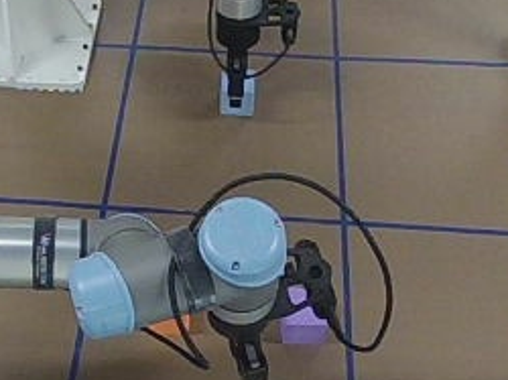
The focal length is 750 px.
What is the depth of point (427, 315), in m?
1.133
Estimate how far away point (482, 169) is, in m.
1.303
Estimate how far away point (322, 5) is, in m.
1.555
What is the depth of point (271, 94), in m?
1.398
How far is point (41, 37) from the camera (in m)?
1.422
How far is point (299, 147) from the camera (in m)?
1.326
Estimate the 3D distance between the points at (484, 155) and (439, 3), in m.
0.421
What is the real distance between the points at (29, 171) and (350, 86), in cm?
61.3
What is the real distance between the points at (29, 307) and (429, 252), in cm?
63.4
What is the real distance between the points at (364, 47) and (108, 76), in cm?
50.3
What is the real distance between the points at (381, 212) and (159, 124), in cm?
42.2
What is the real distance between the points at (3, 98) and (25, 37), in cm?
12.0
